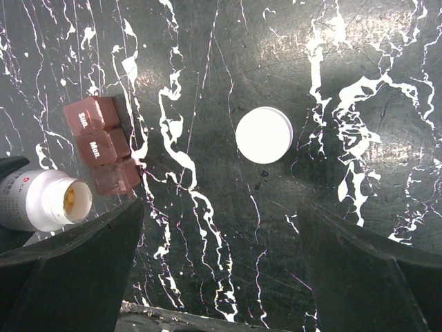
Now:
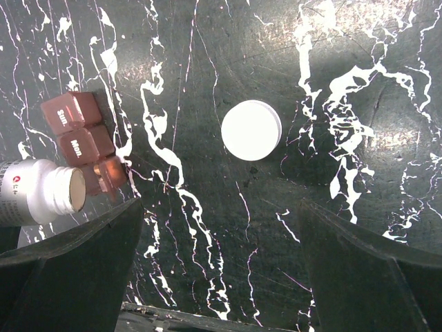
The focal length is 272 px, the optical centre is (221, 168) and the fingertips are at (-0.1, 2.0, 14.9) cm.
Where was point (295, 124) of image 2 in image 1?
[306, 130]
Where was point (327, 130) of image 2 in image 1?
[336, 136]
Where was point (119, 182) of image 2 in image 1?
[133, 184]
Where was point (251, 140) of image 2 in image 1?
[264, 144]
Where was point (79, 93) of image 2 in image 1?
[99, 97]
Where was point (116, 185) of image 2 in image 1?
[131, 186]
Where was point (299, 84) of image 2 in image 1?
[310, 93]
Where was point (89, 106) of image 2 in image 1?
[108, 110]
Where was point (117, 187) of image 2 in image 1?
[131, 188]
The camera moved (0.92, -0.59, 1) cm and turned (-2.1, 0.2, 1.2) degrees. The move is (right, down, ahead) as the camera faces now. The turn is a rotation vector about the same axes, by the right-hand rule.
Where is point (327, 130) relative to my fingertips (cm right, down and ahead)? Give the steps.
Same point in image 1: (336, 136)
Lens distortion: small
With the camera's turn undone = (336, 136) rotated by (2.1, -0.2, -1.2) degrees = (335, 123)
Disparity in x = 335 − 327 = 8 px, too small to triangulate
Depth ≈ 17.3 cm
Right of the camera = (x − centre x) × depth / focal length = (327 − 221) × 17.3 / 272 = 6.7 cm
Down from the camera = (y − centre y) × depth / focal length = (130 − 168) × 17.3 / 272 = -2.4 cm
Offset = (right, down, depth) − fingertips = (6.7, -2.4, 17.3) − (-0.1, 2.0, 14.9) = (6.8, -4.4, 2.4) cm
Between the fingers? no
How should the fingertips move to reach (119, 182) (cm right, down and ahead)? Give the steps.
Same point in image 1: (133, 184)
Lens distortion: small, but the shift is too small to rely on once the turn is undone
Depth ≈ 23.7 cm
Right of the camera = (x − centre x) × depth / focal length = (119 − 221) × 23.7 / 272 = -8.9 cm
Down from the camera = (y − centre y) × depth / focal length = (182 − 168) × 23.7 / 272 = 1.2 cm
Offset = (right, down, depth) − fingertips = (-8.9, 1.2, 23.7) − (-0.1, 2.0, 14.9) = (-8.8, -0.8, 8.8) cm
Between the fingers? no
